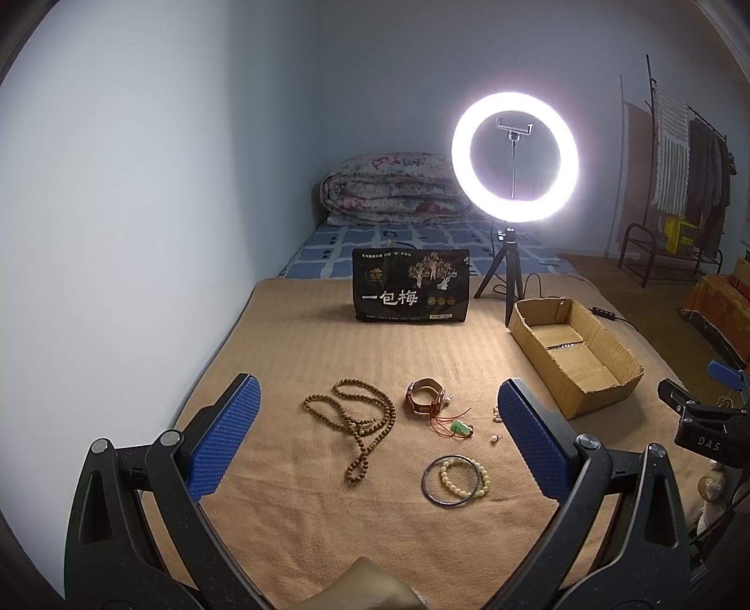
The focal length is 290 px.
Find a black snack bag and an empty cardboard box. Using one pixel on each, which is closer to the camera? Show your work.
Black snack bag: at (410, 286), depth ≈ 57.6 cm
Empty cardboard box: at (574, 356), depth ≈ 45.3 cm
Comparison: 45.3 < 57.6
Closer to the camera: empty cardboard box
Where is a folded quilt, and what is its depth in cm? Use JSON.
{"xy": [393, 187], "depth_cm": 123.3}
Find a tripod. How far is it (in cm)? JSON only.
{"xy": [513, 156], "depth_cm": 46.1}
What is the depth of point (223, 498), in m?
0.26
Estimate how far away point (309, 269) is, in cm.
89.2
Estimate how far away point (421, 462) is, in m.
0.32
